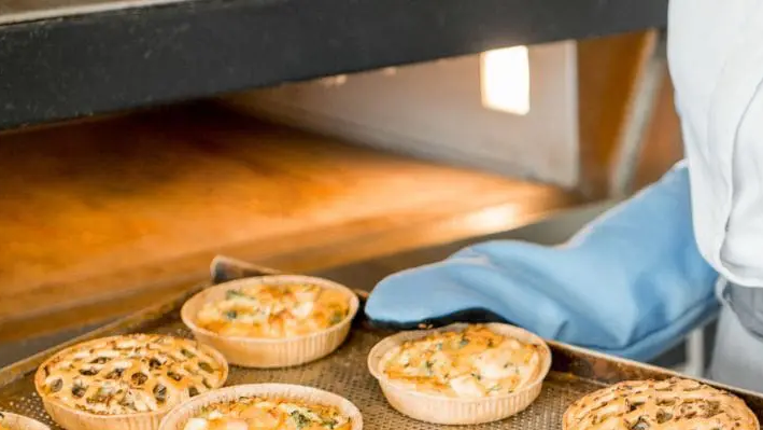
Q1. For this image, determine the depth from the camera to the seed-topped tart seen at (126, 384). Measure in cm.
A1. Along the camera's viewing axis, the seed-topped tart seen at (126, 384) is 140.3 centimeters out.

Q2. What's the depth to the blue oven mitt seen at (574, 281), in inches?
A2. The blue oven mitt seen at (574, 281) is at a depth of 60.8 inches.

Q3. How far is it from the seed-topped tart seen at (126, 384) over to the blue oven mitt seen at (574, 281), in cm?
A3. A straight line from the seed-topped tart seen at (126, 384) to the blue oven mitt seen at (574, 281) would be 31.0 centimeters long.

